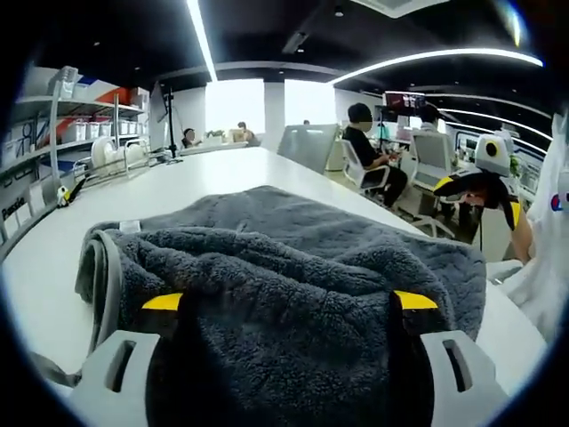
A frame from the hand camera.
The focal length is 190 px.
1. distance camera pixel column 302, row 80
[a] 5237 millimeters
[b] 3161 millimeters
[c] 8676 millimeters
a
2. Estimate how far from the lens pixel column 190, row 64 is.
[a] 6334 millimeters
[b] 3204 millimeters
b
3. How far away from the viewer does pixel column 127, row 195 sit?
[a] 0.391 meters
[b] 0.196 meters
a
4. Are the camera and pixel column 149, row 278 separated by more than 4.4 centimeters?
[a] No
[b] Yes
b
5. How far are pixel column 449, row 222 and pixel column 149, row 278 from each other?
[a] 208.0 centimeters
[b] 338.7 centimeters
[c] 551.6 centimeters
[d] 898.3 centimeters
a
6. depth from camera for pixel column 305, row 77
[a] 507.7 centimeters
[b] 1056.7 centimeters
a
